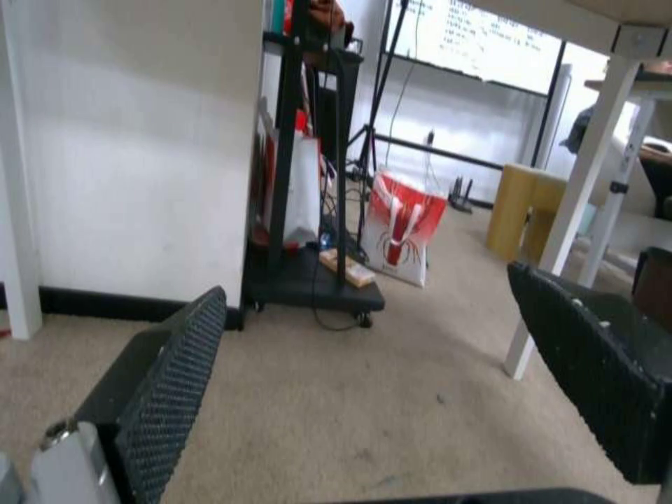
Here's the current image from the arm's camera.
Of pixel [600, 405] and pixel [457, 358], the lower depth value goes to pixel [600, 405].
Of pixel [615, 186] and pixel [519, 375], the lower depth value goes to pixel [519, 375].
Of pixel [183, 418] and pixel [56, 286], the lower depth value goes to pixel [183, 418].
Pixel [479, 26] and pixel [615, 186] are 62.5 inches apart.
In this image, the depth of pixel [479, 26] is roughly 99.4 inches.
